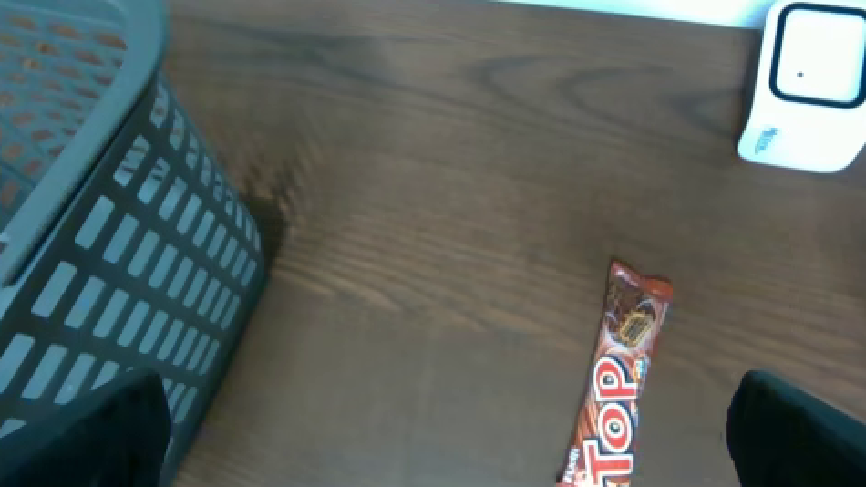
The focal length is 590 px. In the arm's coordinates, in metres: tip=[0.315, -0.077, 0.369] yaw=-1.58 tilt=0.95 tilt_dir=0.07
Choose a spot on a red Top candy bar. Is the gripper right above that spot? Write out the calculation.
Red Top candy bar: pixel (598, 464)
Going straight down, the gripper lands at: (491, 486)
Error right in the image ≈ 0.076 m
Error up in the image ≈ 0.014 m
Image right, in the arm's axes = (cos(yaw), sin(yaw)) = (cos(-1.58), sin(-1.58)) = (-0.009, -1.000)
Image up, in the arm's axes = (-sin(yaw), cos(yaw)) = (1.000, -0.009)
Move = error right × image right + error up × image up = 0.076 × (-0.009, -1.000) + 0.014 × (1.000, -0.009) = (0.013, -0.076) m
New position = tip + move = (0.315, -0.077) + (0.013, -0.076) = (0.328, -0.153) m
Distance to move = √(0.013² + (-0.076)²) = 0.077 m
Lined up (within 0.02 m)? 0.077 ≥ 0.02, so no
